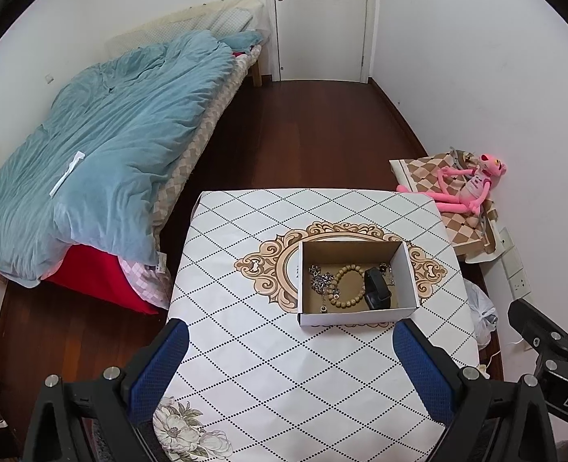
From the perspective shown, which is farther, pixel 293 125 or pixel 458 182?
pixel 293 125

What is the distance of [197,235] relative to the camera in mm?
507

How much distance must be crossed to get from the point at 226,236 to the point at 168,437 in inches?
15.88

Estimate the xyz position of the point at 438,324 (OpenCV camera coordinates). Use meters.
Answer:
(0.277, 0.164, 0.361)

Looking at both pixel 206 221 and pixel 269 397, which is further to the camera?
pixel 206 221

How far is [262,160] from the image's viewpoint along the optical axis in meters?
1.36

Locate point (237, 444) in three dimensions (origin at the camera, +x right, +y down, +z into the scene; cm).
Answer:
(-7.3, 32.0, 26.9)

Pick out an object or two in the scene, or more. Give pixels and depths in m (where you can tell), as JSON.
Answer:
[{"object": "silver chain necklace", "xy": [322, 282]}, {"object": "bench", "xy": [246, 377], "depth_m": 0.337}, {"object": "black smart band", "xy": [377, 288]}, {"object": "wooden bead bracelet", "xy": [346, 287]}]

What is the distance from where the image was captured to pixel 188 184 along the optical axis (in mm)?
1283

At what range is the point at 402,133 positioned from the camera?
1.53 metres

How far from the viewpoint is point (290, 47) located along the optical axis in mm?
1845

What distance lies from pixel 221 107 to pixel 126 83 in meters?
0.89

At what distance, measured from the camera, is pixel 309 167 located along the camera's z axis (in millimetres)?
1313

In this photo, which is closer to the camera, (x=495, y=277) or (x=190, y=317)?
(x=190, y=317)

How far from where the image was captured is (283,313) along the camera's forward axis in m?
0.40

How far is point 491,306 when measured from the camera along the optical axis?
0.60 m

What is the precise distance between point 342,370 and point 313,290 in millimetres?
147

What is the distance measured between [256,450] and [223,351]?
17.4cm
